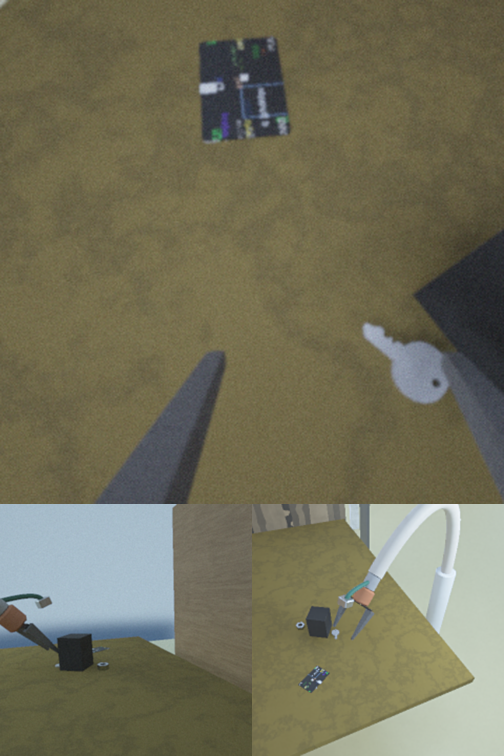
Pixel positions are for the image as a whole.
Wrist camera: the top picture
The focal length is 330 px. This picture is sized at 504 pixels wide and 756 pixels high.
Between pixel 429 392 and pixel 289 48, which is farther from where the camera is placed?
pixel 289 48

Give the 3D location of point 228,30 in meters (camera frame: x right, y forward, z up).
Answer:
(-0.014, 0.238, 0.158)

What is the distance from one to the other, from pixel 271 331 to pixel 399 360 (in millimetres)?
61

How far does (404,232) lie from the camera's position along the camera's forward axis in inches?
6.56

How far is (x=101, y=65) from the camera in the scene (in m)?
0.24

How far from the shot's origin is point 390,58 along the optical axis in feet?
0.70

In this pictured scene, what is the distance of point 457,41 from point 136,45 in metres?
0.23

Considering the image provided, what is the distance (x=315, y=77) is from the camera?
0.21m

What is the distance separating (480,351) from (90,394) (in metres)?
0.17

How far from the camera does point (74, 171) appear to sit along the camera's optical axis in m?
0.21

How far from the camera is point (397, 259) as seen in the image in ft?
0.53

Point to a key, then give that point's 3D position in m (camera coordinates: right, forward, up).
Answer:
[412,365], at (0.074, 0.139, -0.053)

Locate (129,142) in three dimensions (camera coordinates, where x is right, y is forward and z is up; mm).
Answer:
(-70, 210, 66)

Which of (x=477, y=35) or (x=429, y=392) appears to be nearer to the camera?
(x=429, y=392)

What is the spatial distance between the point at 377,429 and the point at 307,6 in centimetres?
28.1

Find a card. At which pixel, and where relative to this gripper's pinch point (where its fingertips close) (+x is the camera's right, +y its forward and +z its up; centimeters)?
[243, 90], offset (-3.5, 9.7, 14.4)

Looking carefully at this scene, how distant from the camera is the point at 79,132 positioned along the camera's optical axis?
0.22 m

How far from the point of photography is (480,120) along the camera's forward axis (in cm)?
18.6
